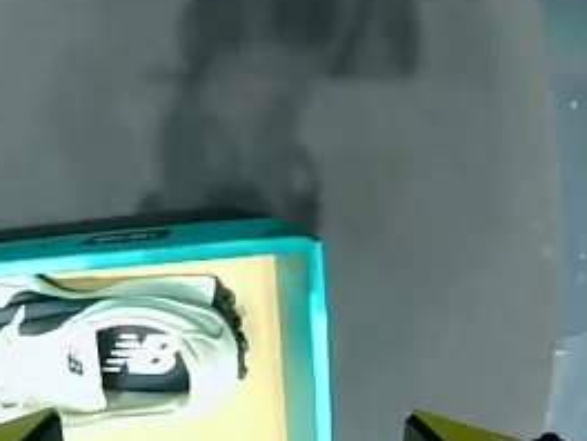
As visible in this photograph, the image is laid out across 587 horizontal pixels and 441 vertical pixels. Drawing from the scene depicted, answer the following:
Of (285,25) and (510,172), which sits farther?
(510,172)

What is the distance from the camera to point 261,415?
37.7cm

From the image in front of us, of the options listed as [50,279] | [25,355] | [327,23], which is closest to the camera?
[25,355]

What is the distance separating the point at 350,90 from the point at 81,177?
226 mm

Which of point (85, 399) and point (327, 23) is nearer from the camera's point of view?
point (85, 399)

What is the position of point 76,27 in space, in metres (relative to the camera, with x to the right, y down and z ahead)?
(-0.173, -0.161, 0.334)

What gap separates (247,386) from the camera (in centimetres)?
37.4

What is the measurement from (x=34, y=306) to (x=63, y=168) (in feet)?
0.39

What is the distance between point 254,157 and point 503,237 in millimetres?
238

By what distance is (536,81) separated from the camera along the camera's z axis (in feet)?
1.33

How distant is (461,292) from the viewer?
1.320 feet

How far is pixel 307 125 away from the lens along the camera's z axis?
1.213 feet

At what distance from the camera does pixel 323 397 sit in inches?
9.53

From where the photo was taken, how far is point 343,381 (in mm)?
390

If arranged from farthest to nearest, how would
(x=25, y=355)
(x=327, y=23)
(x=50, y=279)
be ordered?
(x=327, y=23) > (x=50, y=279) > (x=25, y=355)

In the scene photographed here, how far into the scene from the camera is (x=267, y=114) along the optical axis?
0.36 metres

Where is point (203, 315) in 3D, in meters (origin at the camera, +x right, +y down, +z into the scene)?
(-0.057, 0.060, 0.293)

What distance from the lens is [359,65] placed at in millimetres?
373

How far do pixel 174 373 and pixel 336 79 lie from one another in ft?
0.85

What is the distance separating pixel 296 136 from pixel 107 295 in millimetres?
188

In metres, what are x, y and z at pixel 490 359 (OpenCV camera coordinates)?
(0.193, 0.131, 0.415)

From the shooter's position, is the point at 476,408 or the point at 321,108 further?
the point at 476,408

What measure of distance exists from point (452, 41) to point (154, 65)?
0.845 feet
